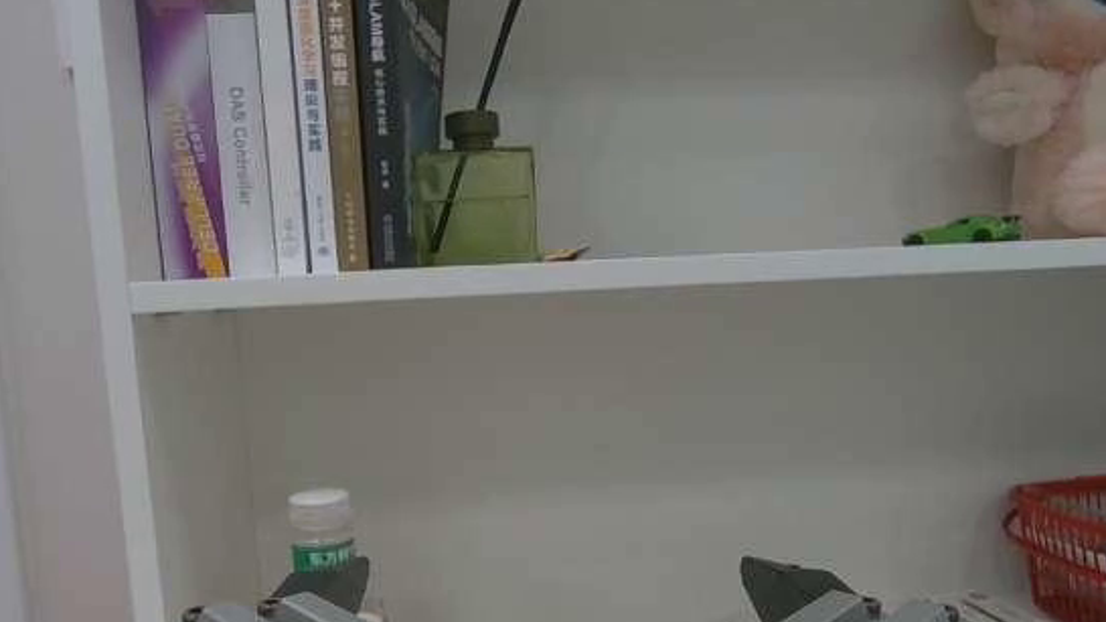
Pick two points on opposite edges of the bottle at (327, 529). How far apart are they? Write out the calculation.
Physical span ≈ 3.4 cm
Edge pixels: (296, 532), (350, 527)
Span in pixels = √((350 - 296)² + (532 - 527)²) = 54 px
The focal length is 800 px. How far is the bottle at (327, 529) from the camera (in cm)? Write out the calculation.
Depth = focal length · physical span / span in pixels = 800 · 3.4 / 54 = 50.4 cm
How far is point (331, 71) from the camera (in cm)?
51.3
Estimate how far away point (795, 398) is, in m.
0.768
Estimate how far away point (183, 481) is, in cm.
54.2
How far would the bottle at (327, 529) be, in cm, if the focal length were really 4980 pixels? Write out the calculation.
Depth = focal length · physical span / span in pixels = 4980 · 3.4 / 54 = 313.6 cm
